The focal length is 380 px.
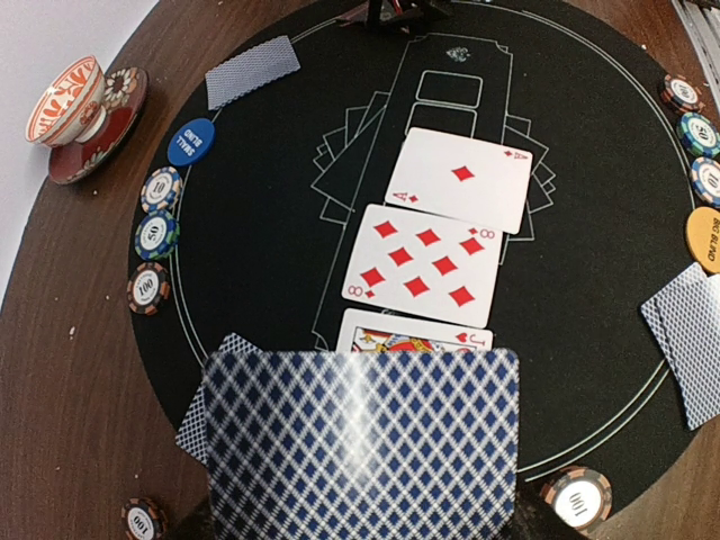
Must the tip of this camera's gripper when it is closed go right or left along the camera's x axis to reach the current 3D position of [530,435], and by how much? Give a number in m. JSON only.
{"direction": "right", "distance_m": 0.085}

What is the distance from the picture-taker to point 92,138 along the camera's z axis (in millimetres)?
322

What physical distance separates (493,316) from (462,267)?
3.3 cm

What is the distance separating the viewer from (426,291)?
0.697ft

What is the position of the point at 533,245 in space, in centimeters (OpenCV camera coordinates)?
(9.7, -2.1, 20.9)

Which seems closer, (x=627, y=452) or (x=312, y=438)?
(x=312, y=438)

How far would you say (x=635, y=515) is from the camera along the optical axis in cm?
15.5

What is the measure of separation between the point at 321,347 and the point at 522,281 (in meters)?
0.12

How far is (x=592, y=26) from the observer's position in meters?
0.25

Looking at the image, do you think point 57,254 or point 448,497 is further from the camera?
point 57,254

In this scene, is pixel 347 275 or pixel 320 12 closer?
pixel 347 275

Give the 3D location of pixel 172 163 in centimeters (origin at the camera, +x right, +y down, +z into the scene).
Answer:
(-16.5, -9.9, 27.8)

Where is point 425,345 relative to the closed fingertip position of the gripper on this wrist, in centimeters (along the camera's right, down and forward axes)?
(2.9, -1.8, 11.1)

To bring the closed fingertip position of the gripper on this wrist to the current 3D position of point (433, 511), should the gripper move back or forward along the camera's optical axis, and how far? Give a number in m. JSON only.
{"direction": "back", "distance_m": 0.031}

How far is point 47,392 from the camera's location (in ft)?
0.82

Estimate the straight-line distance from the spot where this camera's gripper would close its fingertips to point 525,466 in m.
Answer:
0.13

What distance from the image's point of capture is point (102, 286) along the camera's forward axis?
0.874ft

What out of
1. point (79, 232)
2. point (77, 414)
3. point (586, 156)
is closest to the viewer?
point (586, 156)

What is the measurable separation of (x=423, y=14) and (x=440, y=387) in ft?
0.92

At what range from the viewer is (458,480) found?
2.49 inches

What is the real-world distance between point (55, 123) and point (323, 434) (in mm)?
396

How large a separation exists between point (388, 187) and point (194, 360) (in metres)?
0.17

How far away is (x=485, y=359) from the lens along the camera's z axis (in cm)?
6.7

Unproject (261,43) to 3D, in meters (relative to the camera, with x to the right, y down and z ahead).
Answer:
(-0.105, -0.232, 0.309)

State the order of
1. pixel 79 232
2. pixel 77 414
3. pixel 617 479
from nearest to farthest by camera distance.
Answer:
pixel 617 479 → pixel 77 414 → pixel 79 232

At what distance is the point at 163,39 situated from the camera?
14.30 inches

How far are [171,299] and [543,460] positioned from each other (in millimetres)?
259
